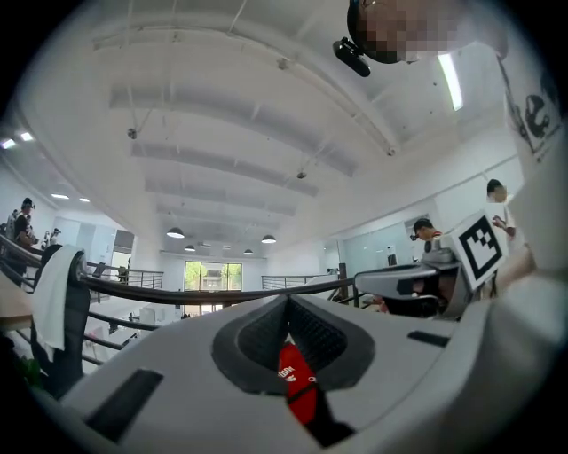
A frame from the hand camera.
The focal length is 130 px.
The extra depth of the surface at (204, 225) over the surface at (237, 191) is 1.37m.
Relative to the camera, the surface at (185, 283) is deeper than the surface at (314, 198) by 1.09m.
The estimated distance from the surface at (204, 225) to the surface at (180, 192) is 2.26m.
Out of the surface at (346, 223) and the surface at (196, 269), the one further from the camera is the surface at (196, 269).
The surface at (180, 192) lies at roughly 3.75m from the camera.
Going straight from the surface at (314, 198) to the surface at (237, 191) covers 2.73m.
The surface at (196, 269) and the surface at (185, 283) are 1.00m apart.
